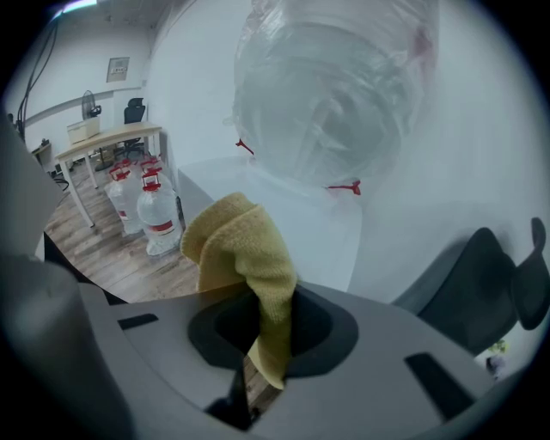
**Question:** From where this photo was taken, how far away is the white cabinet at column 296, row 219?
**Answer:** roughly 15.0 centimetres

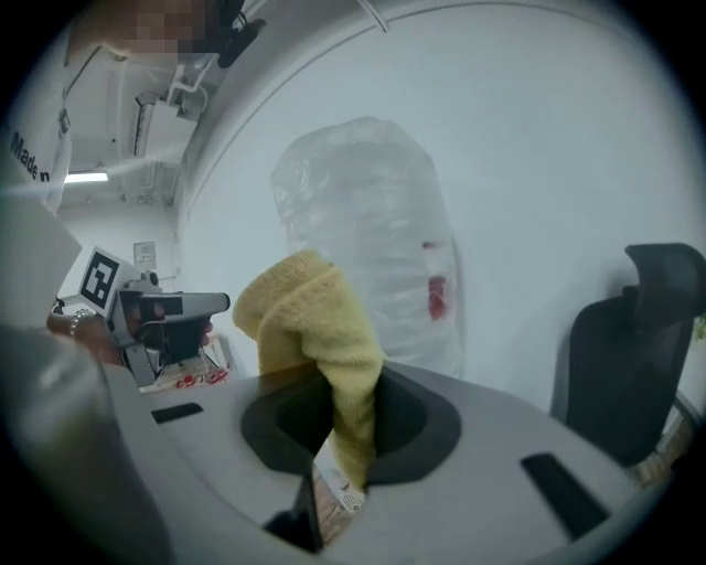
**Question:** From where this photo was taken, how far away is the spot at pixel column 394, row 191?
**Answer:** roughly 17.7 centimetres

